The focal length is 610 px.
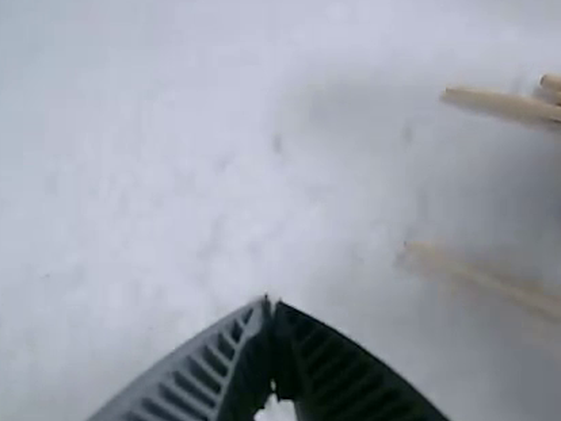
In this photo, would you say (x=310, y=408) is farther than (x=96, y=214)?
No

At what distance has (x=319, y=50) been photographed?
244 mm

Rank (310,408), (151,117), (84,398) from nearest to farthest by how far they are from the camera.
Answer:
1. (310,408)
2. (84,398)
3. (151,117)

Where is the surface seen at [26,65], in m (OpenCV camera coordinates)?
(-0.108, -0.062, 0.262)

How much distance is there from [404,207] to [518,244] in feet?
0.12

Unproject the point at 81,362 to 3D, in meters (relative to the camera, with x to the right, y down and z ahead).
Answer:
(-0.062, 0.048, 0.197)

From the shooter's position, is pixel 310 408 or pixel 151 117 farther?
pixel 151 117

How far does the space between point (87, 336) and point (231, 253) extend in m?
0.05

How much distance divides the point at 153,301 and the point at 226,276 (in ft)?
0.08

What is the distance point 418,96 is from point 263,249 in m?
0.08

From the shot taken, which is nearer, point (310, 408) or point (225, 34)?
point (310, 408)

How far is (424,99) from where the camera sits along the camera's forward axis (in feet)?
0.74

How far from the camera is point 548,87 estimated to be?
0.722ft

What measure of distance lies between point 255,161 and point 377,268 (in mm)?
60

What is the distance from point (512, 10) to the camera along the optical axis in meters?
0.24

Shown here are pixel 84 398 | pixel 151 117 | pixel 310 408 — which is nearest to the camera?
pixel 310 408

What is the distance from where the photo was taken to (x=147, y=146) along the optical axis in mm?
233

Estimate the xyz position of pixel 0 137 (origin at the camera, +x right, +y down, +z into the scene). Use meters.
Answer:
(-0.111, -0.029, 0.246)

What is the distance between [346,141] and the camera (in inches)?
8.72

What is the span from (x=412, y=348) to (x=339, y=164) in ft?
0.23

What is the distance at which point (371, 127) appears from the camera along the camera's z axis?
0.22 meters

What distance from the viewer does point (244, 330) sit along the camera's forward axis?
12.6 centimetres

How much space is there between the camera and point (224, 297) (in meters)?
0.20
